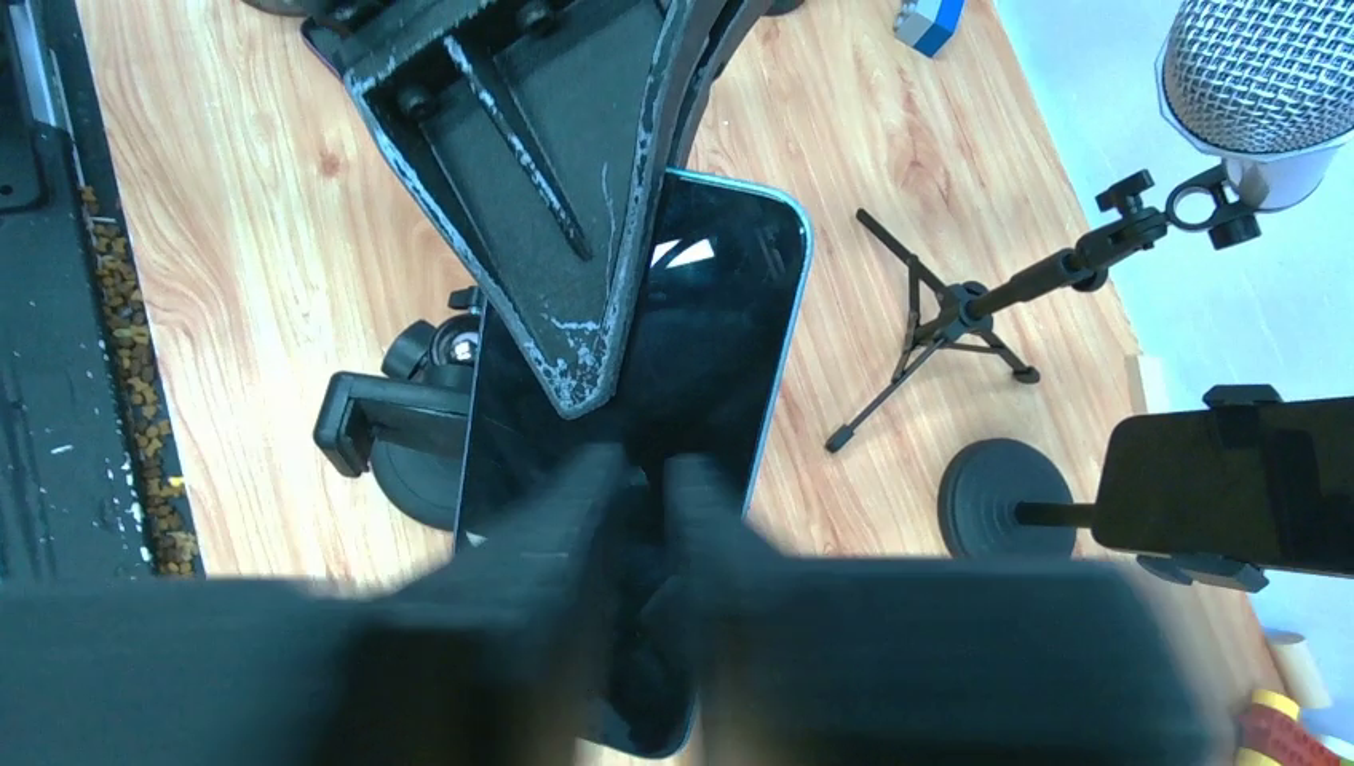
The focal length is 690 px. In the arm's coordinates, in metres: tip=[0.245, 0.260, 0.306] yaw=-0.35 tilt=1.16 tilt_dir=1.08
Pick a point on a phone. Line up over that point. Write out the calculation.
Phone: at (720, 291)
Spot straight below the gripper: (632, 467)
Offset right in the picture ≈ 0.013 m
Offset up in the picture ≈ 0.035 m
Picture right, in the arm's axes = (cos(yaw), sin(yaw)) = (cos(-0.35), sin(-0.35)) = (0.939, -0.343)
Picture up, in the arm's axes = (-sin(yaw), cos(yaw)) = (0.343, 0.939)
Move = offset right × picture right + offset up × picture up = 0.013 × (0.939, -0.343) + 0.035 × (0.343, 0.939) = (0.024, 0.028) m
New position = tip + move = (0.245, 0.260) + (0.024, 0.028) = (0.269, 0.288) m
Distance to move = √(0.024² + 0.028²) = 0.037 m
Lined up already (within 0.02 m)? 0.037 ≥ 0.02, so no
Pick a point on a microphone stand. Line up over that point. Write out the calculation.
Microphone stand: at (1078, 264)
Spot straight below the gripper: (632, 467)
Offset right in the picture ≈ 0.274 m
Offset up in the picture ≈ 0.135 m
Picture right, in the arm's axes = (cos(yaw), sin(yaw)) = (cos(-0.35), sin(-0.35)) = (0.939, -0.343)
Picture up, in the arm's axes = (-sin(yaw), cos(yaw)) = (0.343, 0.939)
Move = offset right × picture right + offset up × picture up = 0.274 × (0.939, -0.343) + 0.135 × (0.343, 0.939) = (0.304, 0.033) m
New position = tip + move = (0.245, 0.260) + (0.304, 0.033) = (0.549, 0.293) m
Distance to move = √(0.304² + 0.033²) = 0.306 m
Lined up already (within 0.02 m)? 0.306 ≥ 0.02, so no
